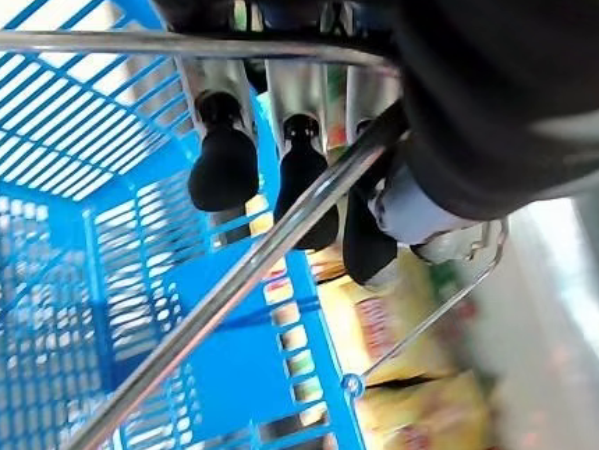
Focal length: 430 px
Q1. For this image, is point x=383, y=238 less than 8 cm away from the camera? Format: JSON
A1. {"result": false}

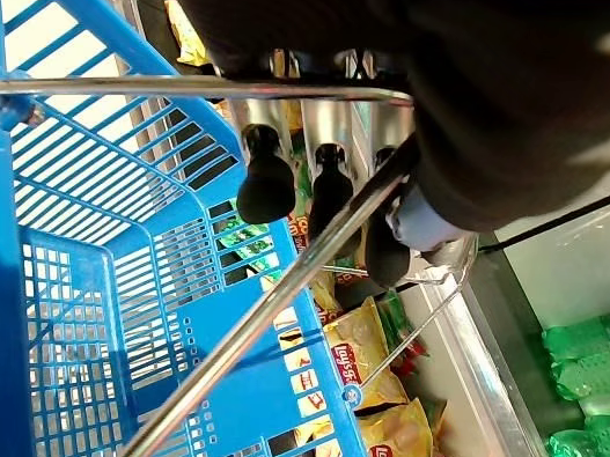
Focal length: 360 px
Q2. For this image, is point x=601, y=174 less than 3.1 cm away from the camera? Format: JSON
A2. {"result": false}

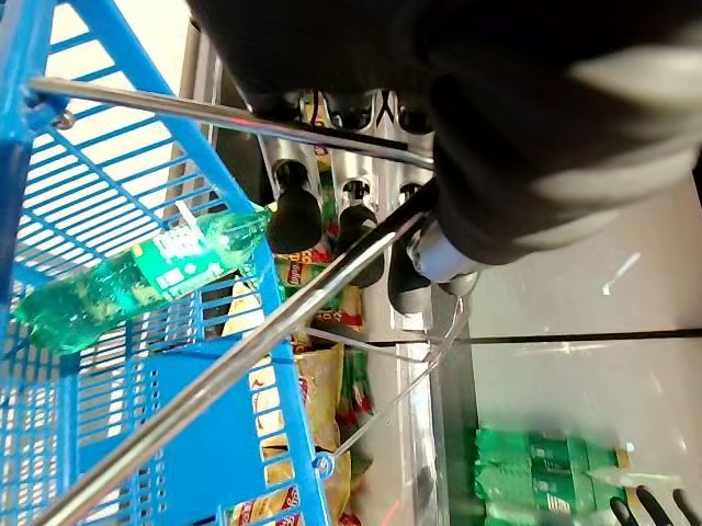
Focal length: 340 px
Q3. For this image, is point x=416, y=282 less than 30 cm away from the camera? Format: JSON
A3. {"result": true}

